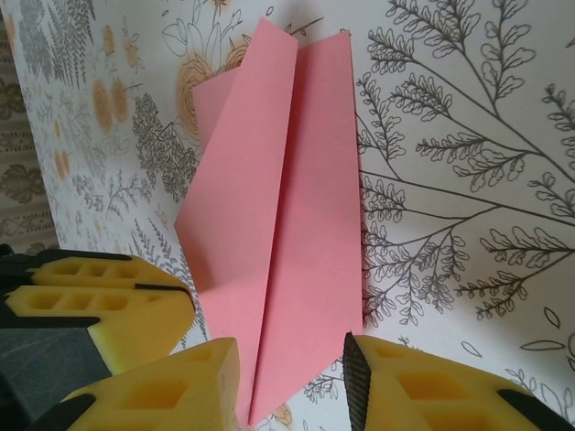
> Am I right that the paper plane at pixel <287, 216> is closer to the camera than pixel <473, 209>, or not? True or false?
false
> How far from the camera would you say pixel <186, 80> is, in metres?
Estimated at 0.178 m.
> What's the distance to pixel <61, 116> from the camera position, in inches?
About 15.0 in.
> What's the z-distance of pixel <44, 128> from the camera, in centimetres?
I'd say 46.0 cm.
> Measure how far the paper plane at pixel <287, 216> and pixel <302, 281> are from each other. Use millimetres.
roughly 27 mm
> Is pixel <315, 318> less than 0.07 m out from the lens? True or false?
false
